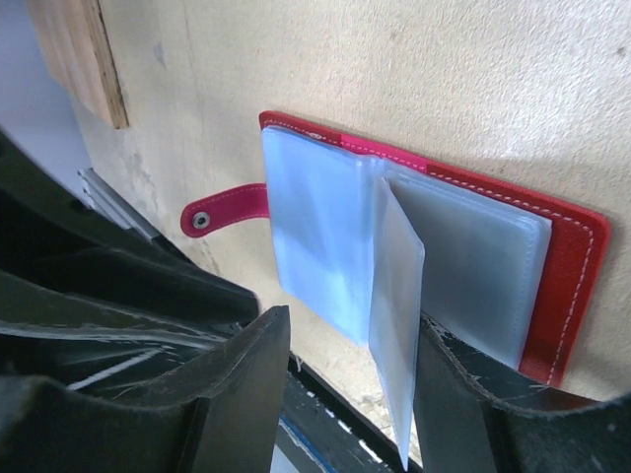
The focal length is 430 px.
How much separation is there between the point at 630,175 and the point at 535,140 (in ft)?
0.082

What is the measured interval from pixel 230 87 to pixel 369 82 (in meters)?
0.106

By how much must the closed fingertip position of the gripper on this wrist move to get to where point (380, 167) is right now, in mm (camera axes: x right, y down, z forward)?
(14, -54, 10)

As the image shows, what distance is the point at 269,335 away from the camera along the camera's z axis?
0.111 metres

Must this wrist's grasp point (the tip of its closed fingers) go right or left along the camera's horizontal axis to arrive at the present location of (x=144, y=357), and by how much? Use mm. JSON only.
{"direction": "left", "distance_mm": 75}

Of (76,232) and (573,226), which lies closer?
(573,226)

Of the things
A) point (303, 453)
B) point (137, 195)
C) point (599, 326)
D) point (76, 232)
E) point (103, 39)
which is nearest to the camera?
point (599, 326)

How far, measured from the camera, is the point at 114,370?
0.554ft

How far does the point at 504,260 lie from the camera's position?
12.2 centimetres

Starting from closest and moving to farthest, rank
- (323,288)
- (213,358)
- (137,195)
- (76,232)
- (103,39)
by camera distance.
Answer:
1. (213,358)
2. (76,232)
3. (323,288)
4. (103,39)
5. (137,195)

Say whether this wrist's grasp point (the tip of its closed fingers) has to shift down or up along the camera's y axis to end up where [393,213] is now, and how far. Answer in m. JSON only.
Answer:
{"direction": "up", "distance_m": 0.036}

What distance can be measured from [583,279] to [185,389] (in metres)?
0.104

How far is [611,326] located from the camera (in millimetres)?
112

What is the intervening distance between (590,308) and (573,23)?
7.6 cm

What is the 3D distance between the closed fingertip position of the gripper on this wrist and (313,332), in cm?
12.0

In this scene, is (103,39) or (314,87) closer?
(314,87)

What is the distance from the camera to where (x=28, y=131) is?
603mm

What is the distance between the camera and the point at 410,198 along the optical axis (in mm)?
147

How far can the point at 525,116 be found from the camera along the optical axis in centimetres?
11.2

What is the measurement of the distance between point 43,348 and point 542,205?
0.175 m

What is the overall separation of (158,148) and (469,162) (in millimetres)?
297

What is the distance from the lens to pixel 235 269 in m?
0.326

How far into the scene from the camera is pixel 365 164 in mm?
161

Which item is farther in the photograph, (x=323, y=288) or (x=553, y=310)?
(x=323, y=288)

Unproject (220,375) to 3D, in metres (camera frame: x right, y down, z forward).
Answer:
(-0.018, 0.026, 0.082)

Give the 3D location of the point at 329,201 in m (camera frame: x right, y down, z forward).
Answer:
(0.007, -0.015, 0.184)

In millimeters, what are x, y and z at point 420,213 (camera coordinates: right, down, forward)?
(36, -8, 145)
